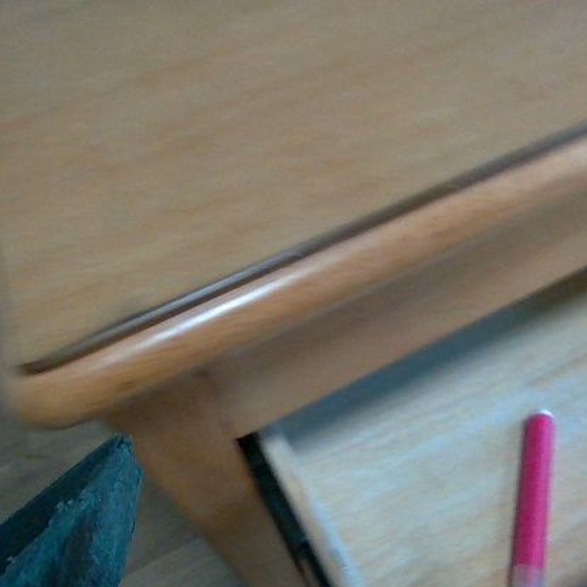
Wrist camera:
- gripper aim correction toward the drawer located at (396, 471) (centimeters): 4.2 right; 16.0 down
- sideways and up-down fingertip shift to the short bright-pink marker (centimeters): 10.8 right; 16.1 down
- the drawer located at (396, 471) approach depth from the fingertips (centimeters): 17.0
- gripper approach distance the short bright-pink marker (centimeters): 13.1
